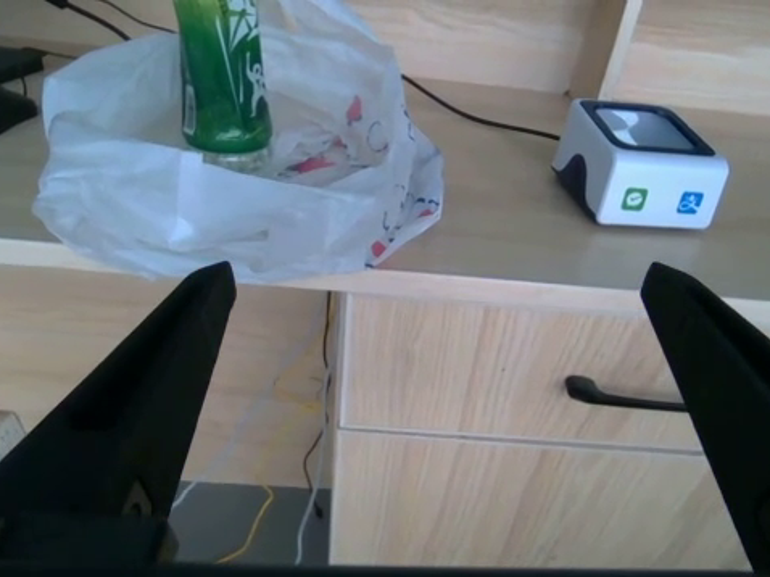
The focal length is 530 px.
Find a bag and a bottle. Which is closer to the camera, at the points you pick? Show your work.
Bag: at (284, 226), depth ≈ 26.0 cm
Bottle: at (227, 120), depth ≈ 38.9 cm
Compare the depths: 26.0 < 38.9
Answer: bag
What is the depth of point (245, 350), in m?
0.891
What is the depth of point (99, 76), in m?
0.322
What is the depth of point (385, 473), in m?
0.404
